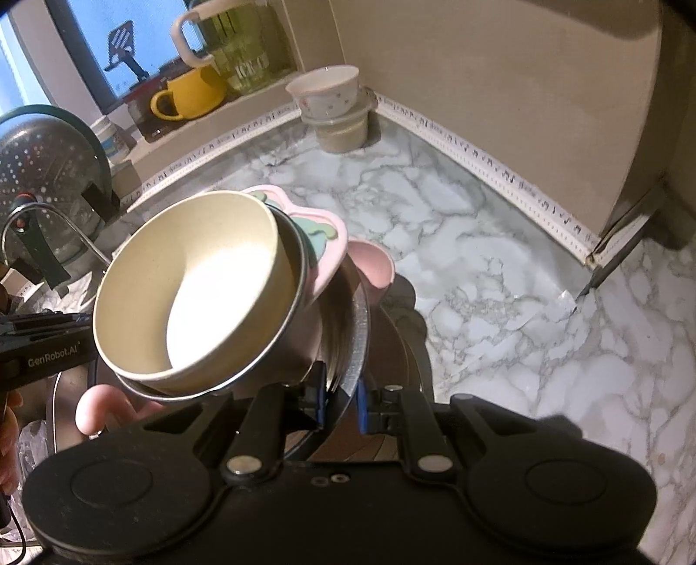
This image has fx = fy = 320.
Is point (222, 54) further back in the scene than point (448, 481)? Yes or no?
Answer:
yes
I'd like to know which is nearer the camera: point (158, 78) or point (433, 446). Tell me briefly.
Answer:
Looks like point (433, 446).
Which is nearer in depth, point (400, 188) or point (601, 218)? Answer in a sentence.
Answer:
Point (601, 218) is the nearer one.
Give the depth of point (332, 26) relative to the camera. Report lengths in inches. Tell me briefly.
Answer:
Looks like 15.7 inches.
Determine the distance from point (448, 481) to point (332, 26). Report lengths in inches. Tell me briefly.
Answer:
Around 23.4 inches.
